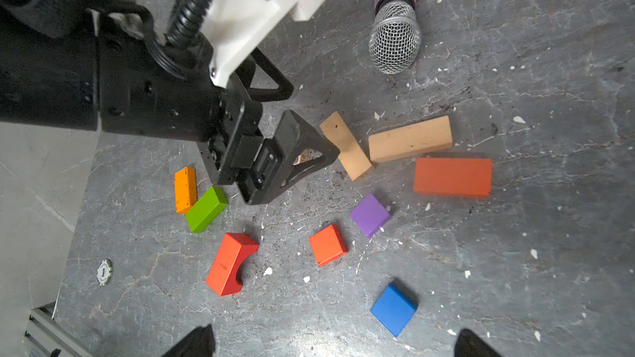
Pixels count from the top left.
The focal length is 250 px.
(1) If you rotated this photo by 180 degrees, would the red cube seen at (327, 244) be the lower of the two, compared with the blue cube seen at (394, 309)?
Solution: yes
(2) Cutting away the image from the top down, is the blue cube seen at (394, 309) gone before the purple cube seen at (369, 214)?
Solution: no
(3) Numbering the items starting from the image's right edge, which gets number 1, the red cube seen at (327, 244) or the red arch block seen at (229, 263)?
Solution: the red cube
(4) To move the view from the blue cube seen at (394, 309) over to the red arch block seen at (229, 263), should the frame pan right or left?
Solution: left
